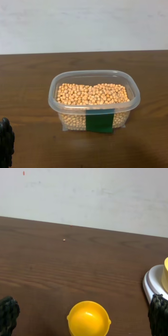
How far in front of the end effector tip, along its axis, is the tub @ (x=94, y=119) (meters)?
Looks like 0.146 m.
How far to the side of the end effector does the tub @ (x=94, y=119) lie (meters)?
Just about 0.006 m right.
